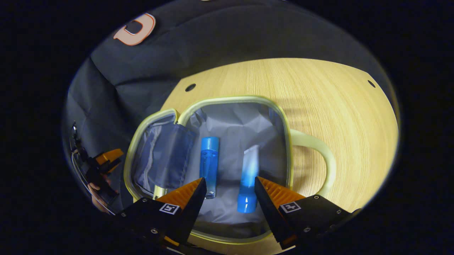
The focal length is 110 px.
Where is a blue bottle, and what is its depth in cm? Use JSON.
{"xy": [209, 164], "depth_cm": 21.3}
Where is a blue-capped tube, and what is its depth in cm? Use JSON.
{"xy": [248, 180], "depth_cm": 15.9}
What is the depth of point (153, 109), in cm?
52.7
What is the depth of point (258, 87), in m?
0.295
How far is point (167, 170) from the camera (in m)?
0.195
